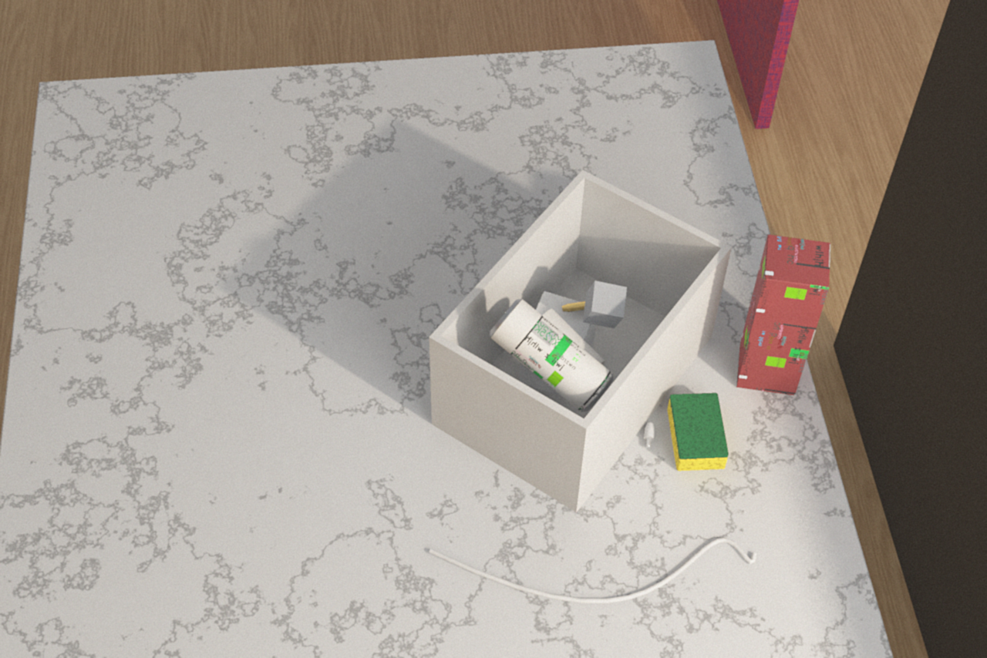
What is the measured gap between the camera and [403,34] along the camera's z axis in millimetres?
3285

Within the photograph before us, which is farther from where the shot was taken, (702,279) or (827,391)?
(827,391)

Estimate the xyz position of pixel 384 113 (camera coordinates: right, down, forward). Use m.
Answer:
(-0.149, -0.294, 2.015)

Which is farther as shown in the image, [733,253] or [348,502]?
[733,253]

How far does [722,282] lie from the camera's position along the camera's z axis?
5.588ft

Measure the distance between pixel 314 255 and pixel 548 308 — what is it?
0.335m

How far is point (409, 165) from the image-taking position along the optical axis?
195.8cm

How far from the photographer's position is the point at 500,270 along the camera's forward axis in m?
1.634

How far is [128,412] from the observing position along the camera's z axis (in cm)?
171.6

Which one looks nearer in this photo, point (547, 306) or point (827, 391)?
point (547, 306)

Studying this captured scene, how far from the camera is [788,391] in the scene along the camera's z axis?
1.741m

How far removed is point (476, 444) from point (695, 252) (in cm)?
33.4

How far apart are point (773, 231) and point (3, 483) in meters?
1.746

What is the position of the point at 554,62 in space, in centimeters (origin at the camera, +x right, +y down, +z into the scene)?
(8.5, -37.5, 208.1)

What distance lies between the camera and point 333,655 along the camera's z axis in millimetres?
1539

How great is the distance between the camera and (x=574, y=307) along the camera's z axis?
1699 millimetres

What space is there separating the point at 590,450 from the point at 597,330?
0.864ft
